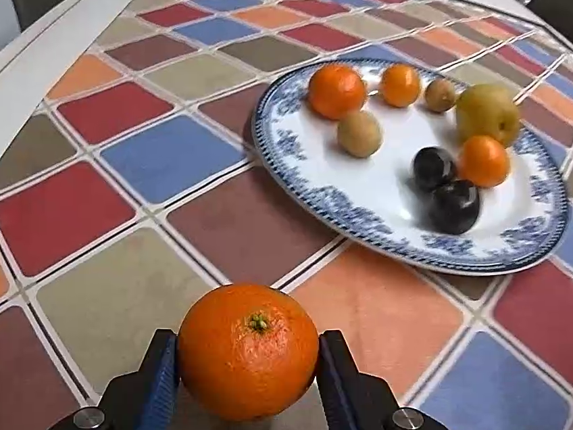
Q1. In the photo, does the blue-and-white plate at pixel 370,201 lie right or left of the orange at pixel 246,342?
A1. right

Q2. Looking at the orange at pixel 246,342, would the blue-and-white plate at pixel 370,201 have to come closer to the camera or go farther from it to end up there?
A2. closer

Q3. Is the orange at pixel 246,342 too wide to fit in the gripper, which opens to 0.05 meters? (yes/no)
A3. no

Q4. If someone slid the blue-and-white plate at pixel 370,201 over to the orange at pixel 246,342, would it travel up or down in the frame?
A4. down

